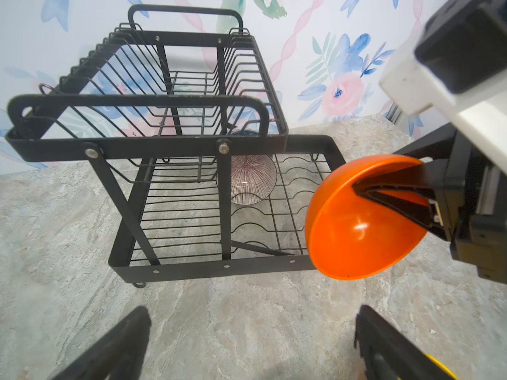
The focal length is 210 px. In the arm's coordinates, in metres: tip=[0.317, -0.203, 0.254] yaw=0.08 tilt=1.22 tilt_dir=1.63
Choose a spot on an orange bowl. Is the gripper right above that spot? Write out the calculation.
Orange bowl: pixel (359, 226)
Where the gripper would land: (238, 377)
Error right in the picture ≈ 0.114 m
Error up in the picture ≈ 0.097 m
Picture right, in the arm's axes = (cos(yaw), sin(yaw)) = (cos(0.08), sin(0.08)) = (0.997, 0.080)
Picture up, in the arm's axes = (-sin(yaw), cos(yaw)) = (-0.080, 0.997)
Move = error right · picture right + error up · picture up = 0.114 · (0.997, 0.080) + 0.097 · (-0.080, 0.997) = (0.106, 0.106) m
Target = tip + move = (0.317, -0.203) + (0.106, 0.106) = (0.423, -0.097) m
Length of the move = √(0.106² + 0.106²) = 0.150 m
Lined up (within 0.02 m)? 0.150 ≥ 0.02, so no
